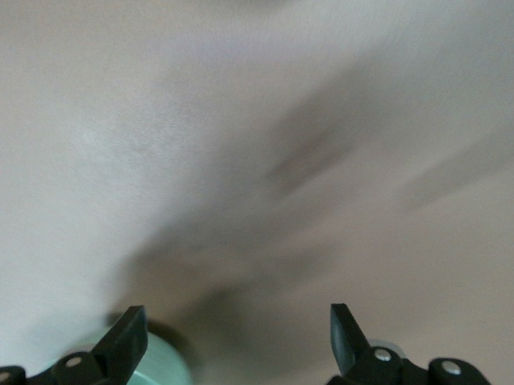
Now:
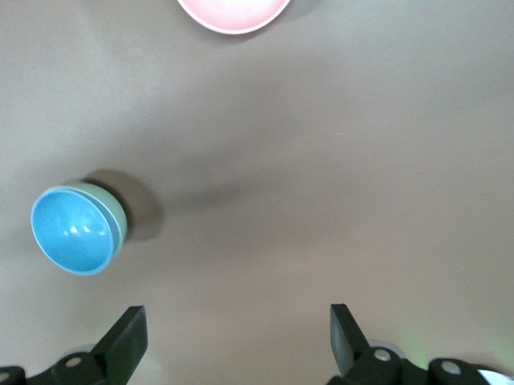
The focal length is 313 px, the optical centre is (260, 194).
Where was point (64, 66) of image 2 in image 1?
[13, 160]
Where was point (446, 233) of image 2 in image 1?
out of view
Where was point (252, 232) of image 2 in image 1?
[406, 346]
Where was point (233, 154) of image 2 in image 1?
[345, 227]
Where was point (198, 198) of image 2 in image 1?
[292, 313]
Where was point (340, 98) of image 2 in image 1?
out of view
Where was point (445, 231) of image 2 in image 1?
out of view
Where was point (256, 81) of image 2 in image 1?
[368, 69]
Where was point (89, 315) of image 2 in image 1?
out of view
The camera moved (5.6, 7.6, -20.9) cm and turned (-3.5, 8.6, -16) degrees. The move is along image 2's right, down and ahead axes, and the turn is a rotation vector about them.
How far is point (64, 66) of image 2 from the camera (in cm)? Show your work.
In image 1: (13, 160)
Lens distortion: small
Without the rotation = (13, 160) rotated by (3.5, -8.6, 16) degrees = (-53, 49)
Disparity in x = -53 − 64 = -117 px
Pixels from centre = -53 − 260 = -313 px
Depth = (focal length × move right − pixels from centre × move ahead) ÷ disparity = (313 × 5.6 − (-313) × (-20.9)) ÷ (-117) = (1752.8 − 6541.7) ÷ (-117) = -4788.9 ÷ (-117) = 40.9 cm
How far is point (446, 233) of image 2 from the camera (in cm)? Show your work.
In image 1: out of view, so can't triangulate
Depth by eye ≈ 44.2 cm
